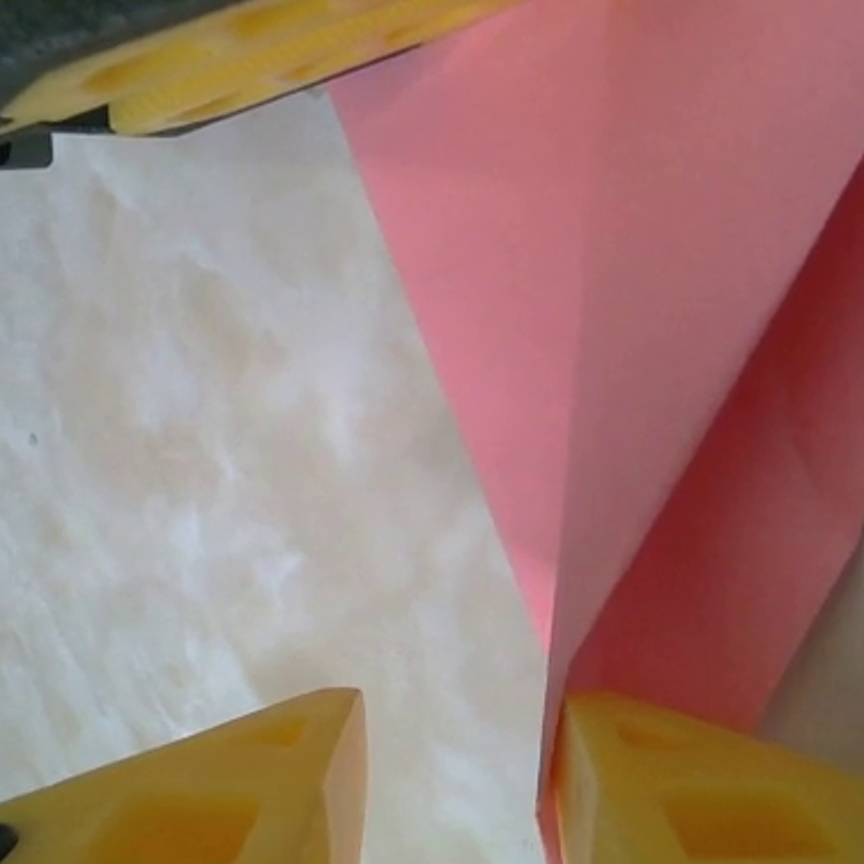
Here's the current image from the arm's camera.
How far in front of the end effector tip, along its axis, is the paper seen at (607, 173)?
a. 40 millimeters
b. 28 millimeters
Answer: b
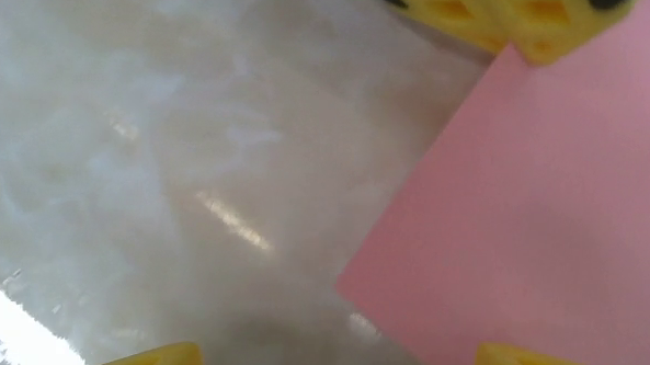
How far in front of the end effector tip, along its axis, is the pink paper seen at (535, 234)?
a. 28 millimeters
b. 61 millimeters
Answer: a
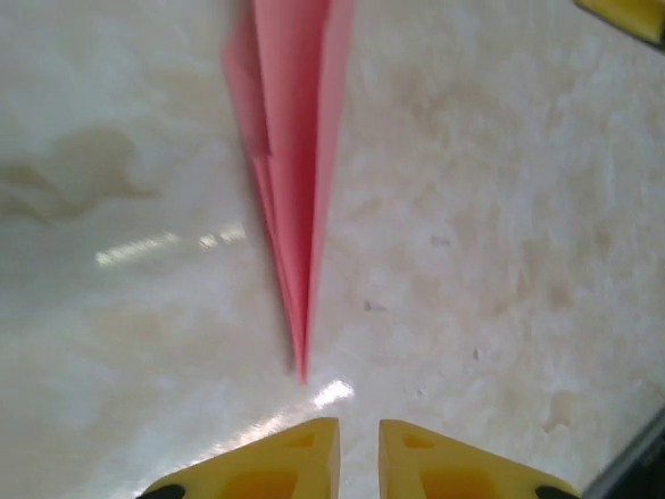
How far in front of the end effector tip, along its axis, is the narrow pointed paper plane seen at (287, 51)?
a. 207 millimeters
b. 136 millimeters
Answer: b
